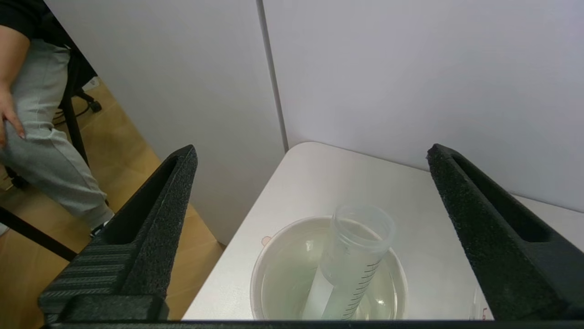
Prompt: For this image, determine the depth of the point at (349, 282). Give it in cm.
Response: 16.7 cm

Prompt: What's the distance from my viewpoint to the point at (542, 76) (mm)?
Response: 194 mm

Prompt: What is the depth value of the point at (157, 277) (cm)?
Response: 8.5 cm

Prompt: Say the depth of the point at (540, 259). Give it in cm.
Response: 6.8 cm

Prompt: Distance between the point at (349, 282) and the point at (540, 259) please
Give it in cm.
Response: 11.2 cm

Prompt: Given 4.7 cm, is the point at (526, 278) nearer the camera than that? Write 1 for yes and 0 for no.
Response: 0

